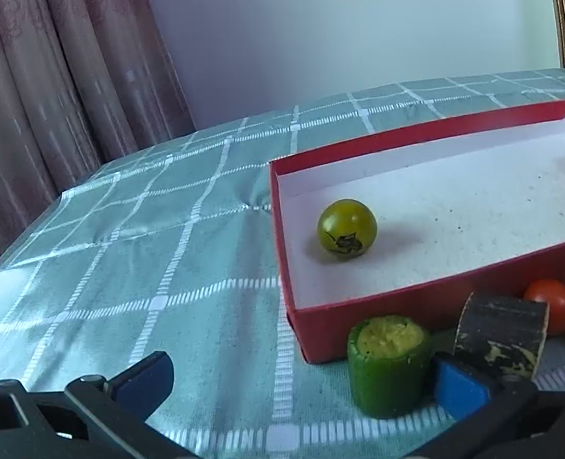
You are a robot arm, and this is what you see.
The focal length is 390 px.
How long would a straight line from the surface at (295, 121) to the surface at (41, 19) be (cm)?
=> 74.9
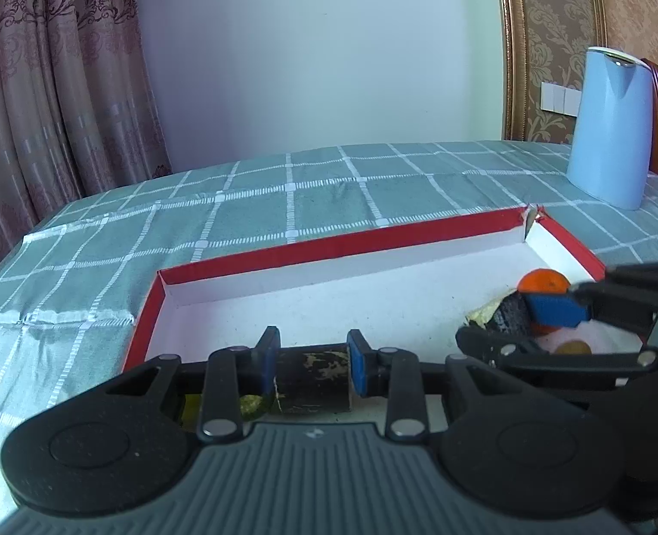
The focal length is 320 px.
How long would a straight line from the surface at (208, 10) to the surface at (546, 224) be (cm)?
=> 115.6
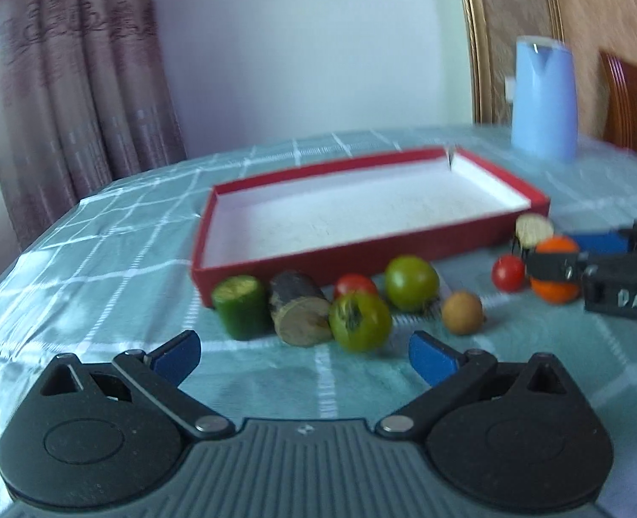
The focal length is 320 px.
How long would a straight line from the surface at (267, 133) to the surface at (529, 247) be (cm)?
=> 119.2
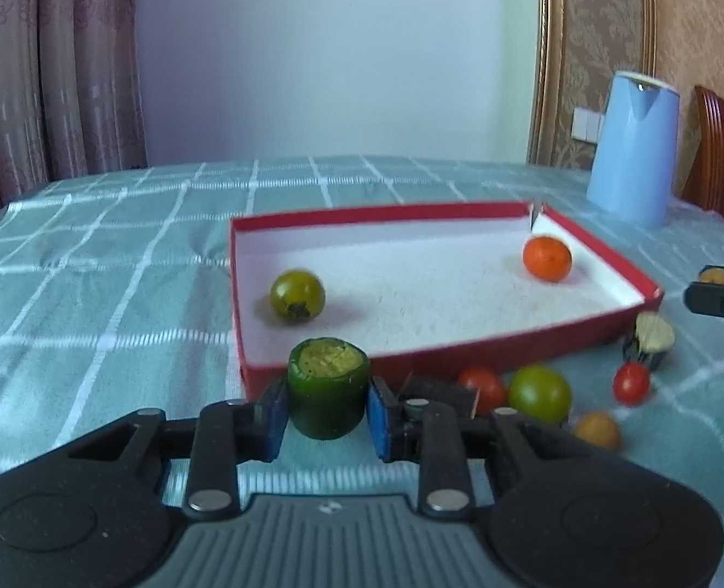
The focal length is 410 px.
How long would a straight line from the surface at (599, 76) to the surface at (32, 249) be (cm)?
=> 131.9
